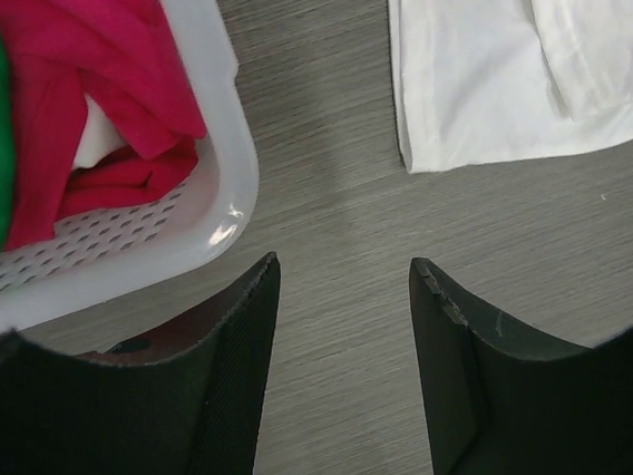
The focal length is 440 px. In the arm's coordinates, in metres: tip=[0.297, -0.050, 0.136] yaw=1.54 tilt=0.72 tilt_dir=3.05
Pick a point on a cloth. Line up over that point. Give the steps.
Cloth: pixel (85, 29)
Where the gripper would land: (337, 209)
Offset right in the image ≈ -0.101 m
Offset up in the image ≈ 0.084 m
Image right, in the arm's axes = (cos(yaw), sin(yaw)) = (cos(1.54), sin(1.54)) = (0.031, 1.000)
Image up, in the arm's axes = (-sin(yaw), cos(yaw)) = (-1.000, 0.031)
Move = offset right × image right + offset up × image up = -0.101 × (0.031, 1.000) + 0.084 × (-1.000, 0.031) = (-0.087, -0.098) m
New position = tip + move = (0.297, -0.050) + (-0.087, -0.098) = (0.210, -0.148) m
Distance to move = √((-0.087)² + (-0.098)²) = 0.131 m
Lined up before moving (within 0.02 m)? 0.131 ≥ 0.02, so no
